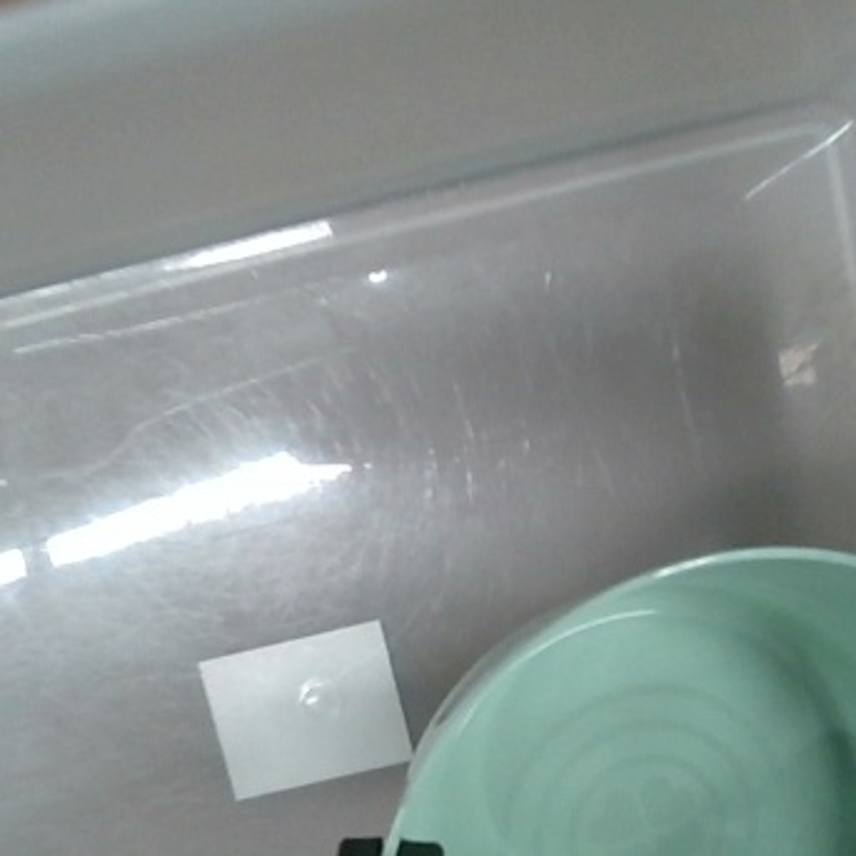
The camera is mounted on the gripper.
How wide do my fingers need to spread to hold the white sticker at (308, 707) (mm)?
44
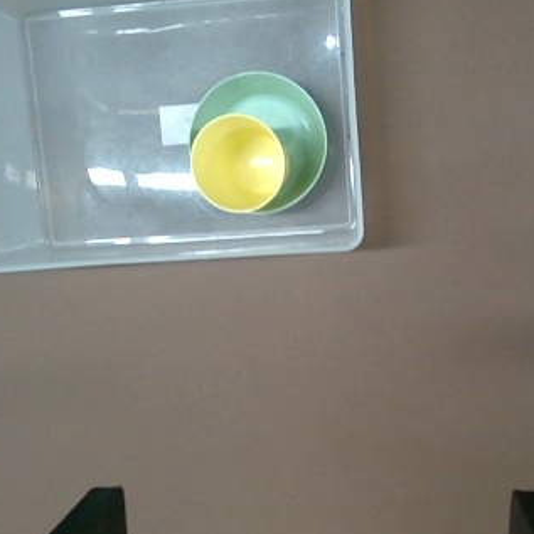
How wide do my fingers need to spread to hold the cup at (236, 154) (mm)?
77
